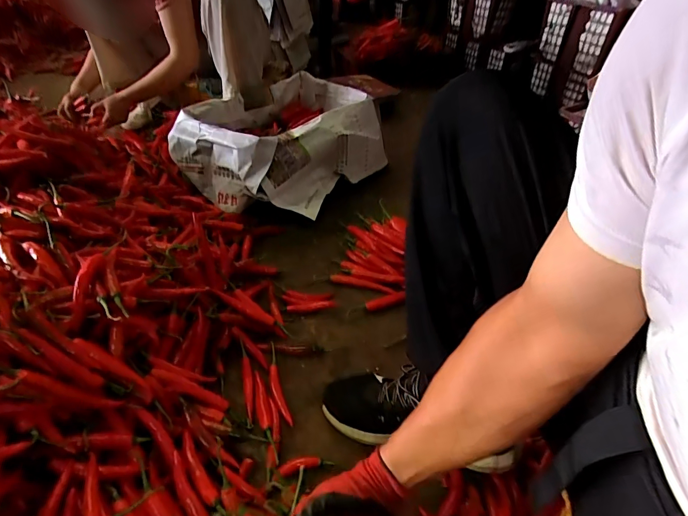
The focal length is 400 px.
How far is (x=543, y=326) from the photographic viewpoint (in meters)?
0.34

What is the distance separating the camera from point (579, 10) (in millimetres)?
1479

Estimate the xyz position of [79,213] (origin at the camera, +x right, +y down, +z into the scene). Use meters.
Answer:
(-0.461, -0.078, 0.646)

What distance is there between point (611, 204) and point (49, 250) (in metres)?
0.69

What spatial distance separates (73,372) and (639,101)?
2.032ft

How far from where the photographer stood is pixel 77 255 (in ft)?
1.95

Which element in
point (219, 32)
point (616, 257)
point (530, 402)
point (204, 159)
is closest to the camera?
point (616, 257)

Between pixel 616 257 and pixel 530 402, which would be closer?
pixel 616 257

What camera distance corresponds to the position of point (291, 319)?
2.557ft

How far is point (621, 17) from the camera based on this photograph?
1370 mm

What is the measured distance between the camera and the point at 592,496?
1.233ft

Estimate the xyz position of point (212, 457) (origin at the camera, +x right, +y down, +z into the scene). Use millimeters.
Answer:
(-190, 287, 555)

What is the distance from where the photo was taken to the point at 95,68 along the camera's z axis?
1.42m

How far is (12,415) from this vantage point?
1.421ft

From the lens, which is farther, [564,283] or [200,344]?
[200,344]

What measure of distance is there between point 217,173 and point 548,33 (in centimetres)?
138.8

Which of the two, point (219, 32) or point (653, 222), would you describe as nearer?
point (653, 222)

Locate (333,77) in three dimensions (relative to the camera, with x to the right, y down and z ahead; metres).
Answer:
(-0.056, -0.844, 1.858)

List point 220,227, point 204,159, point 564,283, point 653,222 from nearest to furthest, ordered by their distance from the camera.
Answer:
point 653,222 < point 564,283 < point 220,227 < point 204,159

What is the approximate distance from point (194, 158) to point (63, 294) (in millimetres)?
569

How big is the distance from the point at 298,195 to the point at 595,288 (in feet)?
2.58

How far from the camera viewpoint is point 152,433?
51.7cm

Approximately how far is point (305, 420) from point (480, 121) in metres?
0.50
